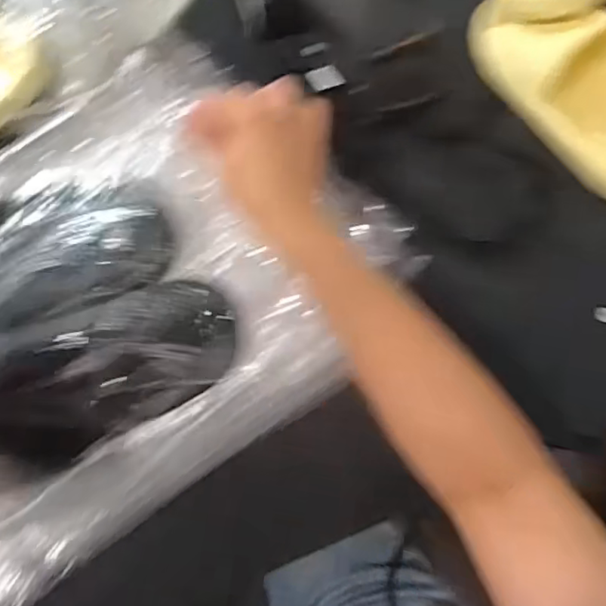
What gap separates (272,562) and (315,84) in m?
0.501

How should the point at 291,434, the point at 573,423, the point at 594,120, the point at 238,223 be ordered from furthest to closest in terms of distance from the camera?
the point at 291,434 → the point at 594,120 → the point at 573,423 → the point at 238,223

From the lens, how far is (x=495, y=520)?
0.342m

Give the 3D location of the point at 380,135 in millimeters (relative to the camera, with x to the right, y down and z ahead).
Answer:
(70, -157, 543)

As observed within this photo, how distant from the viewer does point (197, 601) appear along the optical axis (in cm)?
63.2

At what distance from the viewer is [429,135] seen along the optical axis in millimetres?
556

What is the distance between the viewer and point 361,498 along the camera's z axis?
664 millimetres

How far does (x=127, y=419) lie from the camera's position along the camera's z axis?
36.6cm

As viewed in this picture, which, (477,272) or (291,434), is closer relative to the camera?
(477,272)

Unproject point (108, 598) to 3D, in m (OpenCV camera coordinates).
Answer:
(-0.200, 0.298, 0.599)

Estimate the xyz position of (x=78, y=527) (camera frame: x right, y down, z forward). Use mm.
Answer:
(-156, 154, 400)

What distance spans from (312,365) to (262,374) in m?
0.039

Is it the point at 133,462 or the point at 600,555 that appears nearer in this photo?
the point at 600,555

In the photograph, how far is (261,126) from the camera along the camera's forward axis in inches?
15.44

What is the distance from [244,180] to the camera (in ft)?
1.296

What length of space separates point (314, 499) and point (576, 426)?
1.032 feet

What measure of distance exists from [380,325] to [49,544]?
267mm

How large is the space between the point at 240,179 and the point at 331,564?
439 mm

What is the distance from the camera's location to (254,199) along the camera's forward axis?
1.316 feet

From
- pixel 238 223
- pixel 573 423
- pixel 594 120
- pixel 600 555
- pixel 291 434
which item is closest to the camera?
pixel 600 555

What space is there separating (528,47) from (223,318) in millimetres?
410

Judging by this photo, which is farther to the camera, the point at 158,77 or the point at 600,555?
the point at 158,77

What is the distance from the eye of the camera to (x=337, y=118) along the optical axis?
0.530 meters
